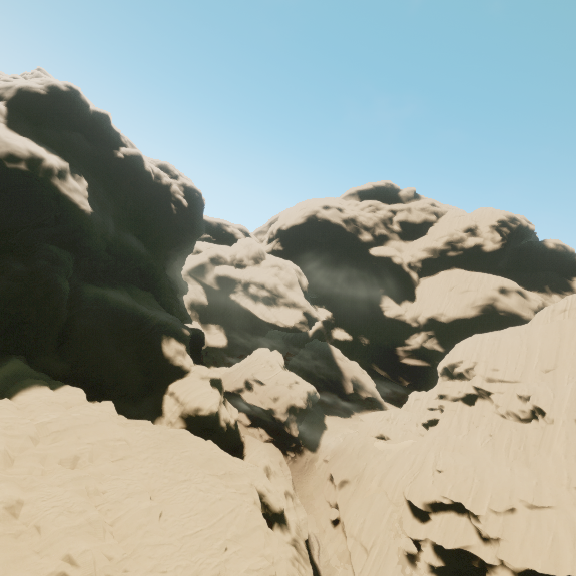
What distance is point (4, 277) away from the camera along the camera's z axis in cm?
2700

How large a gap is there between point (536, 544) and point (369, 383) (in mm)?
49434

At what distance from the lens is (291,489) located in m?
35.8

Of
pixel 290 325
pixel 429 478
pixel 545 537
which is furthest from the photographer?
pixel 290 325

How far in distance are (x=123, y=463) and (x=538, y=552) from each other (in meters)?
32.1

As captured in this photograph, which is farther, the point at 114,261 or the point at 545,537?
the point at 114,261

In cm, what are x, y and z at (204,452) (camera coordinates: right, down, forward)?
(-706, 1381, 2701)

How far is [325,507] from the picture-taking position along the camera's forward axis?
40.6 m

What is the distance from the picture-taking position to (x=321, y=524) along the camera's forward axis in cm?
3849

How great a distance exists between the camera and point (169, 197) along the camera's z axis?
2093 inches

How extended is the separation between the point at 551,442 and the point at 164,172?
6645 centimetres

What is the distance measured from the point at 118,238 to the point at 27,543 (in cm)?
3598

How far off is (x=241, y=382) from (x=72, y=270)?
3136cm

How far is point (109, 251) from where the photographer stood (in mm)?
41052

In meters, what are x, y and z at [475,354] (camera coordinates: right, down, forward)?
(29.21, 10.33, 51.50)

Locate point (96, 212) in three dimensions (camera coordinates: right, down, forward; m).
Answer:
(-23.20, -9.08, 37.78)

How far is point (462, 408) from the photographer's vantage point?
5167cm

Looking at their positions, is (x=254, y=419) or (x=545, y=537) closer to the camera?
(x=545, y=537)

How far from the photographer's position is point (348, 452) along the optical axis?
4666 cm

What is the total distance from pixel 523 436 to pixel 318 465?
26402 mm

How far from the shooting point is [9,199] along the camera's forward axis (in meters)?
27.8

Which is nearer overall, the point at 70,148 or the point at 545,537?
the point at 545,537

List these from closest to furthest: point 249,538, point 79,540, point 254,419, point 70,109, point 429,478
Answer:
point 79,540 → point 249,538 → point 429,478 → point 70,109 → point 254,419
